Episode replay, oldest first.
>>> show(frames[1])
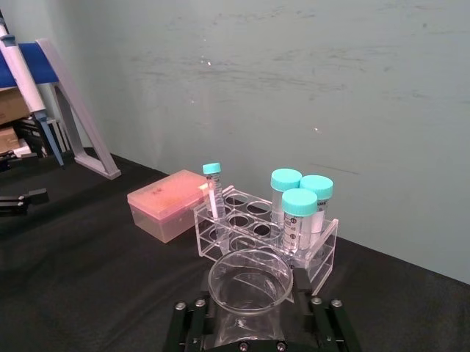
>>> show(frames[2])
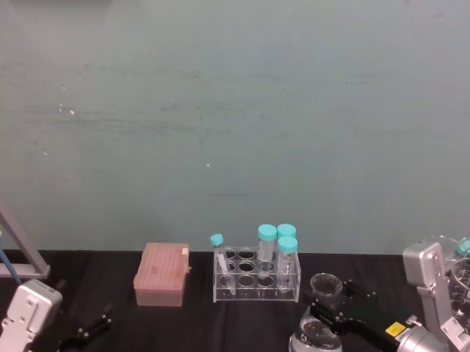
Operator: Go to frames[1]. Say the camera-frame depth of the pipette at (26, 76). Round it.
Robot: 48 centimetres.
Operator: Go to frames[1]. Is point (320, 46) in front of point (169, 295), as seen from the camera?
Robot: No.
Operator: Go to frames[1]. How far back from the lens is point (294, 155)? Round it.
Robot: 73 centimetres.
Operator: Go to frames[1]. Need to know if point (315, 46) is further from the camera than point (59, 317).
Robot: Yes.
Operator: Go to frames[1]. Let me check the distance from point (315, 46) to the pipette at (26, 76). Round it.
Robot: 54 centimetres.
